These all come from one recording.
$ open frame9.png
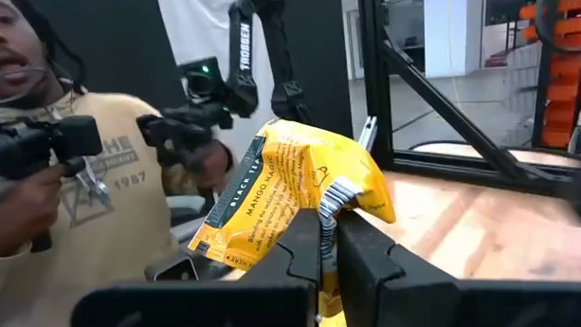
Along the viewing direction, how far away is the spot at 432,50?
roughly 4.74 meters
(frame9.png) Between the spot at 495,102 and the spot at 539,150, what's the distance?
roughly 3.46 meters
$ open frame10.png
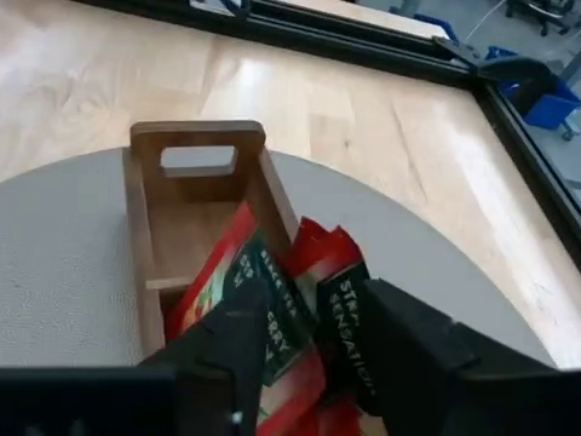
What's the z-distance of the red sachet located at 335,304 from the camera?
roughly 0.11 meters
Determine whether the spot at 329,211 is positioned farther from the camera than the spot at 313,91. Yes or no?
no
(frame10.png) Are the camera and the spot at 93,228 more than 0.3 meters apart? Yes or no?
no
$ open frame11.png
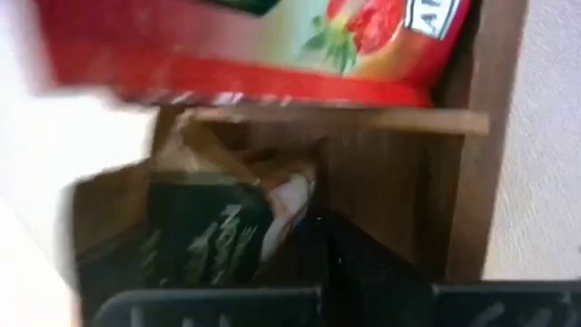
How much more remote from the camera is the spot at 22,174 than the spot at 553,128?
roughly 0.04 meters
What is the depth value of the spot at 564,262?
roughly 0.11 meters
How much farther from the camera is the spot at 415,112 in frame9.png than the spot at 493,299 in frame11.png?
3.89 meters
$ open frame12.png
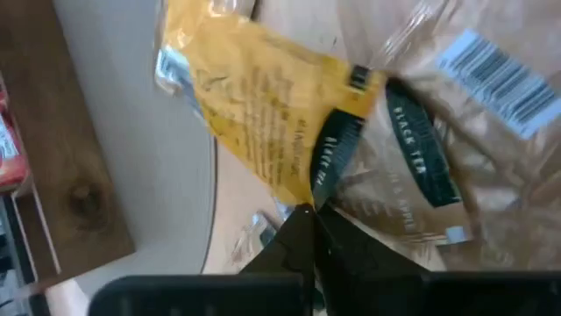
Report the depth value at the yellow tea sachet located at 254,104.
roughly 0.11 meters
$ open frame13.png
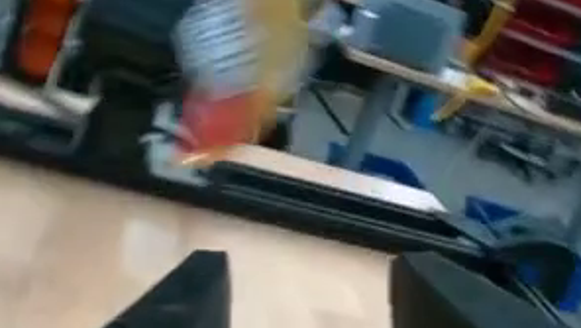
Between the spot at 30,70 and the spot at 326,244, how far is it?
roughly 2.14 meters
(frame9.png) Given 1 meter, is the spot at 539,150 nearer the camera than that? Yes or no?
yes
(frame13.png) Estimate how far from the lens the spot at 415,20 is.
roughly 2.11 meters
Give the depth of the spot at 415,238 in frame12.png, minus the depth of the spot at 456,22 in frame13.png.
-2.02 meters
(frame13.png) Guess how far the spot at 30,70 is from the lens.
roughly 2.37 meters
